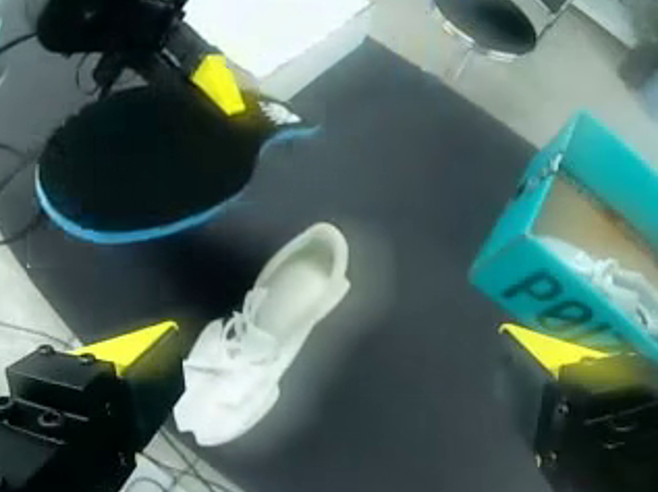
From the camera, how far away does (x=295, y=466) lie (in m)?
0.477

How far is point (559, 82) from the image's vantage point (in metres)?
1.975

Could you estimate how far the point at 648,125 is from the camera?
2.011 metres

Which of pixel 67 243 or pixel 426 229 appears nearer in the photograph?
pixel 67 243

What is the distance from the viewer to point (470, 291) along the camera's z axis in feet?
1.965

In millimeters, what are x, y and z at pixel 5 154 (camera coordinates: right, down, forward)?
(-515, -119, 545)

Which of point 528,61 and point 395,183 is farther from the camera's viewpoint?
point 528,61

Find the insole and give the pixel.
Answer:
(144, 169)

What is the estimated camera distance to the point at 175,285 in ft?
1.750

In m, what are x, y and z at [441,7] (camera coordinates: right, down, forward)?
(0.343, -0.720, 1.165)

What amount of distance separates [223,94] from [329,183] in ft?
1.230

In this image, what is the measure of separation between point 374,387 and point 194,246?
0.291 meters

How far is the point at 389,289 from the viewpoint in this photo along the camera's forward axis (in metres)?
0.581

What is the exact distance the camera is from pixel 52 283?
0.499 meters

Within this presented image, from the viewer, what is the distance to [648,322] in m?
0.536

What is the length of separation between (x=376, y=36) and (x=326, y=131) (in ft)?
4.832

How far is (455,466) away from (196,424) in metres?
0.322

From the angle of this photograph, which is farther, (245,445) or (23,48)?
(23,48)
